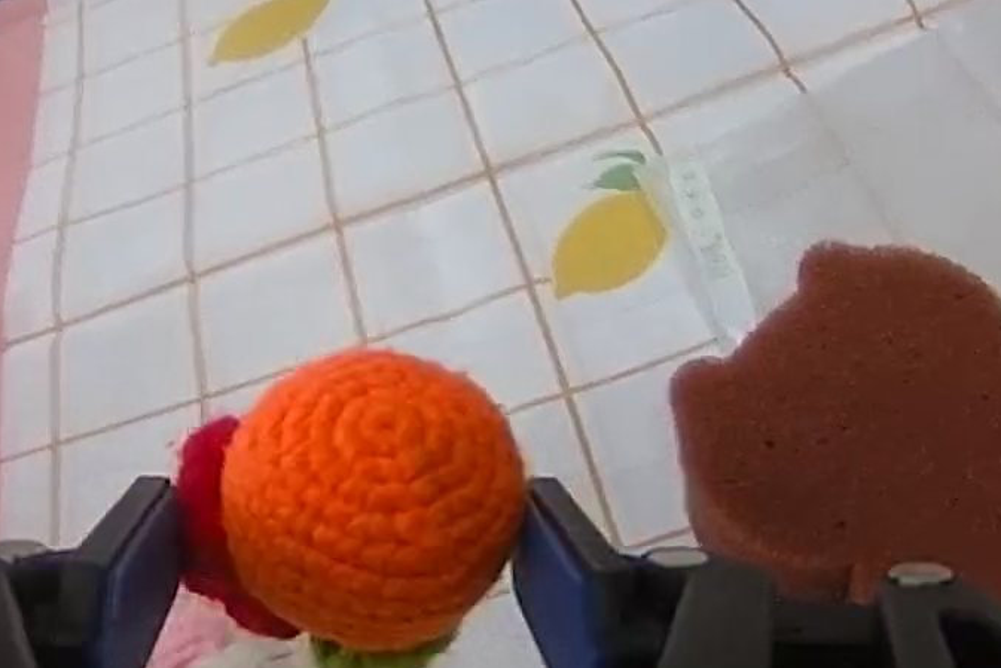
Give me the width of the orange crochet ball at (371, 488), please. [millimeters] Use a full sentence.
The estimated width of the orange crochet ball at (371, 488) is 35 millimetres.
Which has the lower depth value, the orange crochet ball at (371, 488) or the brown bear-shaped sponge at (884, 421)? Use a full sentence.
Out of the orange crochet ball at (371, 488) and the brown bear-shaped sponge at (884, 421), closest to the camera is the orange crochet ball.
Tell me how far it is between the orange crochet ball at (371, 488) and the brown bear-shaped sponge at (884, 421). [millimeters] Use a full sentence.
The estimated distance from the brown bear-shaped sponge at (884, 421) to the orange crochet ball at (371, 488) is 121 millimetres.
